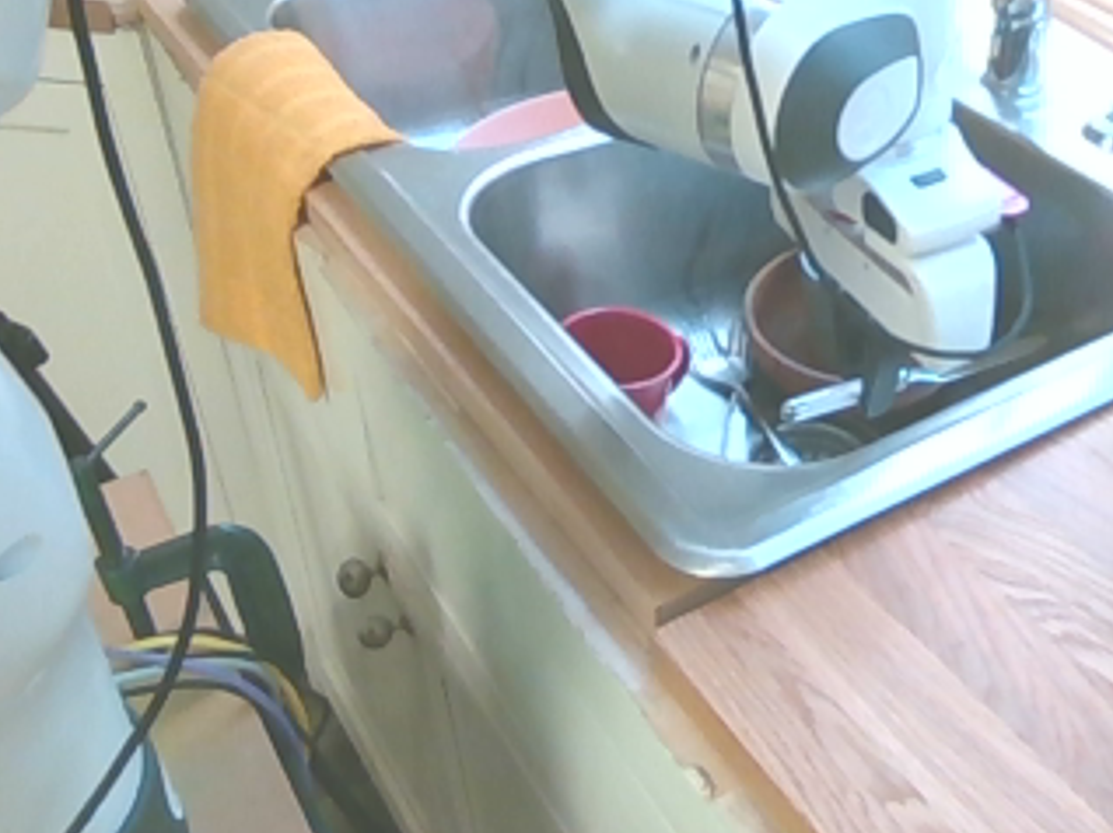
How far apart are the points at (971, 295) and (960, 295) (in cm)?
0.7
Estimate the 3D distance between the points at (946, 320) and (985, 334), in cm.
3.1
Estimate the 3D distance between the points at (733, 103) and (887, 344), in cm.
25.0
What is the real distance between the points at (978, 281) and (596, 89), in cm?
23.0
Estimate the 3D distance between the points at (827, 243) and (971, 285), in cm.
12.4
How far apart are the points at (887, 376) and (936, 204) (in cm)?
17.0
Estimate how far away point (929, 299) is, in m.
0.743
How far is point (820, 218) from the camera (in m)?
0.846
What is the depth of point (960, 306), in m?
0.752
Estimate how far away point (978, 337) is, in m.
0.768
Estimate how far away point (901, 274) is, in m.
0.779
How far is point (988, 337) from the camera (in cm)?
77.2
